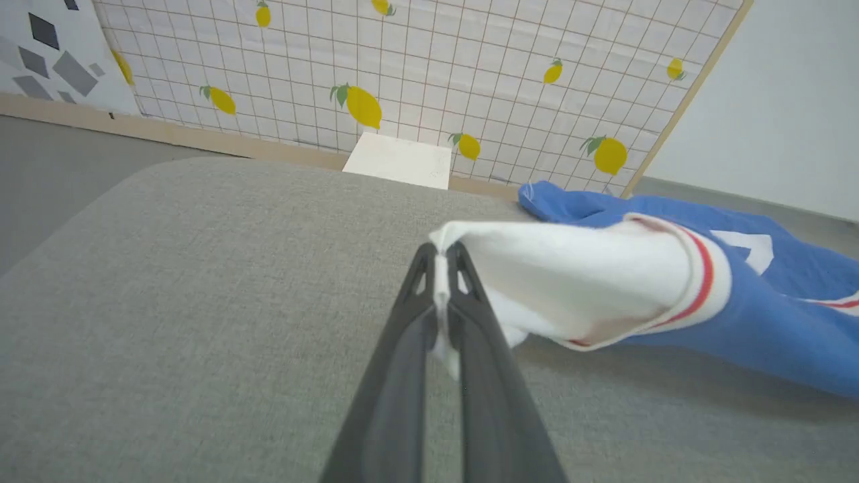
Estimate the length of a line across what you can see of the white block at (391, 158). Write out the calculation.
Actual size ≈ 20.2 cm
Edge pixels: (352, 151), (450, 169)
Apparent size = √((450 - 352)² + (169 - 151)²) = 100 px
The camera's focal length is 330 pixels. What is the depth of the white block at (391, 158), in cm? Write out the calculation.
Distance = focal length · actual size / apparent size = 330 · 20.2 / 100 = 66.7 cm
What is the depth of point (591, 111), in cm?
64.0
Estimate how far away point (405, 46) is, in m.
0.60
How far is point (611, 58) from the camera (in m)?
0.57
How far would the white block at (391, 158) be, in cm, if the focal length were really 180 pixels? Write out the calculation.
Distance = focal length · actual size / apparent size = 180 · 20.2 / 100 = 36.4 cm
